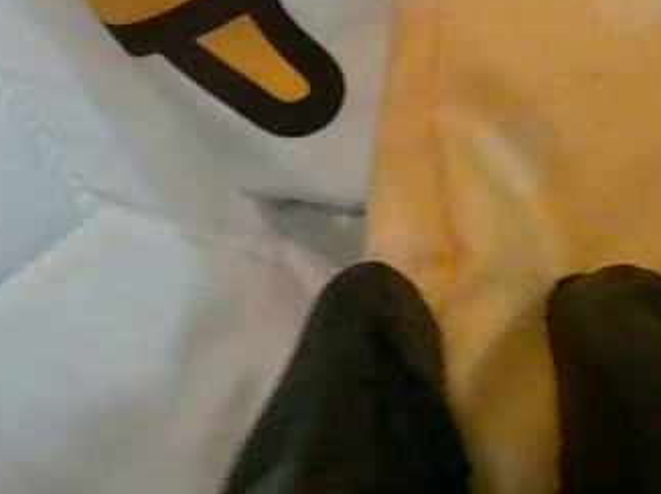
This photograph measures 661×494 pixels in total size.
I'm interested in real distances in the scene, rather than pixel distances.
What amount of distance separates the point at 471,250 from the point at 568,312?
15mm

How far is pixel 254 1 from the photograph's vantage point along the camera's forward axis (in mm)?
148

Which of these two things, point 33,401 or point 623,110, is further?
point 33,401

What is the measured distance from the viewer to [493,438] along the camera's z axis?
0.294 ft

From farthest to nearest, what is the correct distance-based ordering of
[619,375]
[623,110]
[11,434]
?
[11,434] > [623,110] > [619,375]

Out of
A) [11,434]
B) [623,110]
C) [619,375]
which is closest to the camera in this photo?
[619,375]

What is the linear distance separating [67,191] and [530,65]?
0.093m

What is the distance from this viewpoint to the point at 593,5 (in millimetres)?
101

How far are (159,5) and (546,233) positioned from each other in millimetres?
90

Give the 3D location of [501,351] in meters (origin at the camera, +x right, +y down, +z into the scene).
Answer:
(0.020, 0.012, 0.093)

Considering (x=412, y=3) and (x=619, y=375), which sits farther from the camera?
(x=412, y=3)

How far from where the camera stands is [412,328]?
8.7cm

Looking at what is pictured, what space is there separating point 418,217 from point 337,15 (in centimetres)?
5.2

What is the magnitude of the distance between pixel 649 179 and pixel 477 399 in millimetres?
35

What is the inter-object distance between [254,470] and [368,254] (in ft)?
0.132

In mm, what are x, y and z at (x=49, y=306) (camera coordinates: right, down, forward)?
(-50, 11, 157)

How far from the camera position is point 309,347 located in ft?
0.274

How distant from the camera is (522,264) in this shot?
0.318 feet

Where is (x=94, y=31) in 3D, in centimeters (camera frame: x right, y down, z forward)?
(-4.6, -4.3, 16.7)

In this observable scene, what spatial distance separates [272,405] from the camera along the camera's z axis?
7.7 cm

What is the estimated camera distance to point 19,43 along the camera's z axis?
0.537ft

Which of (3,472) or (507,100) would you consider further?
(3,472)

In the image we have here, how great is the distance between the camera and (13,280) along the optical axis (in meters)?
0.155
